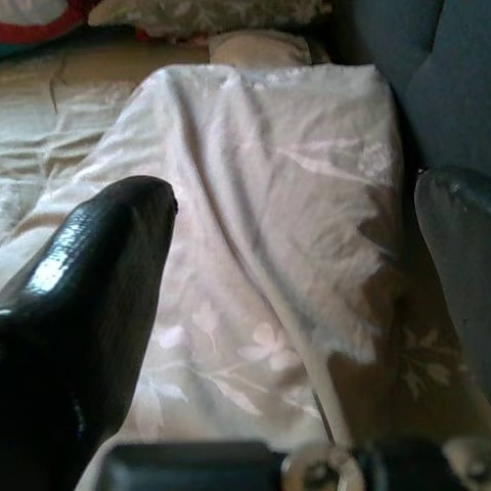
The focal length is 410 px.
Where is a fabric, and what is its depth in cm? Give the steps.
Pixel: (174, 17)
Opposite edges: (89, 18), (314, 18)
Apparent size = 314 - 89 = 225 px
Real size ≈ 40.5 cm
Distance from the camera = focal length · real size / apparent size = 410 · 40.5 / 225 = 73.8 cm
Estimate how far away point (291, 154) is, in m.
0.413
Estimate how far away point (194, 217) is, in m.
0.364
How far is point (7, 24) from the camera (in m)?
0.730
